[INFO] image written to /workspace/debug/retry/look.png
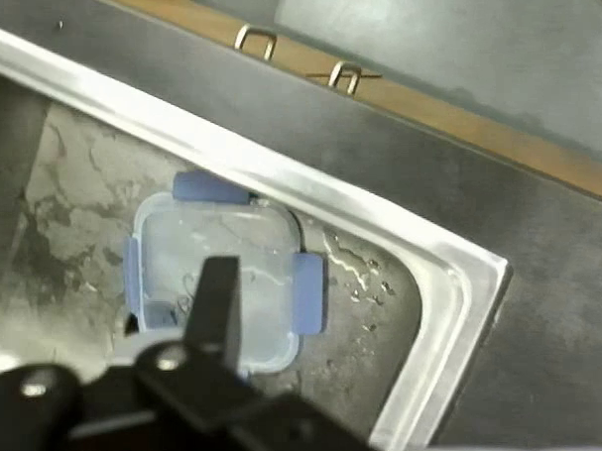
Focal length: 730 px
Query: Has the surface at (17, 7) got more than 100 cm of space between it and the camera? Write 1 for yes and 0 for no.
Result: 0
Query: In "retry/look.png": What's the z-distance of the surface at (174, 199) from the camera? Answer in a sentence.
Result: From where the picture was taken, the surface at (174, 199) is about 71.3 cm away.
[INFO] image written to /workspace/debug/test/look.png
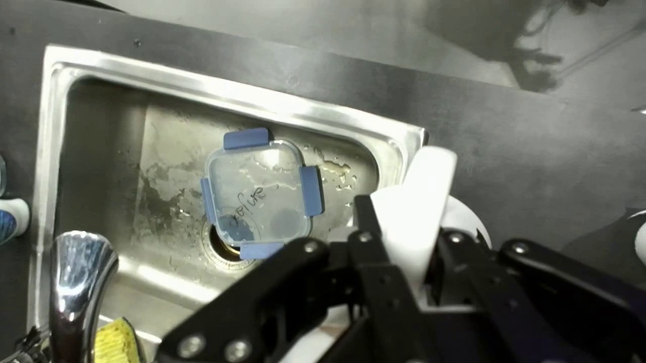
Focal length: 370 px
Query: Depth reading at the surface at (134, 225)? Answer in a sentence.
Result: The camera is separated from the surface at (134, 225) by 70.5 cm.
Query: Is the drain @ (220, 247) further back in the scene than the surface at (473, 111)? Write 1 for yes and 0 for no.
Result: 1
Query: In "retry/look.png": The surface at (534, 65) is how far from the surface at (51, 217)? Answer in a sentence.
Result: Taking depth into account, the surface at (51, 217) and the surface at (534, 65) are 89.7 cm apart.
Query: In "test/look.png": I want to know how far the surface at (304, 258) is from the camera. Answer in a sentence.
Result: Looking through the camera, the surface at (304, 258) is about 11.3 cm away.
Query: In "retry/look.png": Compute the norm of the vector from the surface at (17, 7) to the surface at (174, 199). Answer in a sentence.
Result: The distance separating the surface at (17, 7) and the surface at (174, 199) is roughly 22.4 cm.
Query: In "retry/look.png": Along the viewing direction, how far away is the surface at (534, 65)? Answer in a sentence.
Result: The z-distance from the camera to the surface at (534, 65) is 128.9 cm.
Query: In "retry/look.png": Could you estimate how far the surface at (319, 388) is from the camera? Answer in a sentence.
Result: Judging by eye, the surface at (319, 388) is 71.3 cm from the camera.
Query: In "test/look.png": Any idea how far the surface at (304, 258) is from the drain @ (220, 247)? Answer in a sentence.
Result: Taking depth into account, the surface at (304, 258) and the drain @ (220, 247) are 59.5 cm apart.
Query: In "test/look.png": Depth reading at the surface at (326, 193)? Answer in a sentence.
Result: The distance between the lens and the surface at (326, 193) is 60.2 cm.
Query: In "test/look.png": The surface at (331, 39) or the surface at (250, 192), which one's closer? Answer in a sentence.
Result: In the comparison between the surface at (250, 192) and the surface at (331, 39), the closer to the camera is the surface at (250, 192).
